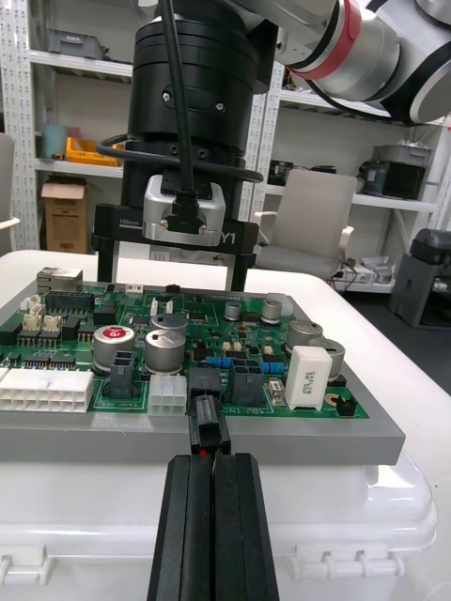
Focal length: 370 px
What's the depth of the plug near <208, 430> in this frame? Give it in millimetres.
119 millimetres
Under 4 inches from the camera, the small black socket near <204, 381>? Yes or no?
No
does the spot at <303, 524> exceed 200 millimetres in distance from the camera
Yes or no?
No
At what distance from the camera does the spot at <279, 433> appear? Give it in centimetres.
13.7 centimetres
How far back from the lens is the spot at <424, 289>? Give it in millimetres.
2585 millimetres
